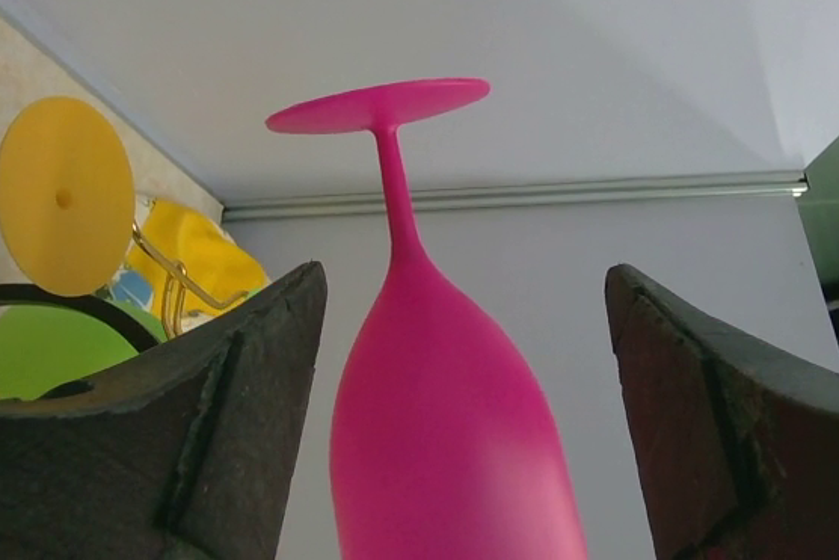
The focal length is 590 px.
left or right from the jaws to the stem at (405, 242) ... left
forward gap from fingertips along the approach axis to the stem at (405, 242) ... 2.8 cm
